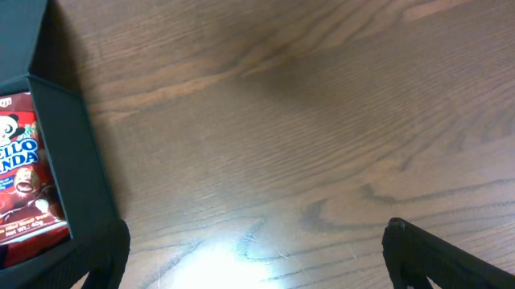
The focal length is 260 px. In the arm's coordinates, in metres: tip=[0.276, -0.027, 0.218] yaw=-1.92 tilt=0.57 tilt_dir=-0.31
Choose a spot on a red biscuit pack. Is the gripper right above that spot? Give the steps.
Red biscuit pack: pixel (30, 212)
Where the gripper would land: (260, 197)
Error right in the picture ≈ -0.214 m
Error up in the picture ≈ -0.011 m
Picture right, in the arm's axes = (cos(yaw), sin(yaw)) = (cos(-1.92), sin(-1.92)) = (-0.342, -0.940)
Picture up, in the arm's axes = (-sin(yaw), cos(yaw)) = (0.940, -0.342)
Move = error right × picture right + error up × picture up = -0.214 × (-0.342, -0.940) + (-0.011) × (0.940, -0.342) = (0.063, 0.205) m
Target = tip + move = (0.276, -0.027) + (0.063, 0.205) = (0.339, 0.178) m
Distance to move = √(0.063² + 0.205²) = 0.214 m
Lined up (within 0.02 m)? 0.214 ≥ 0.02, so no
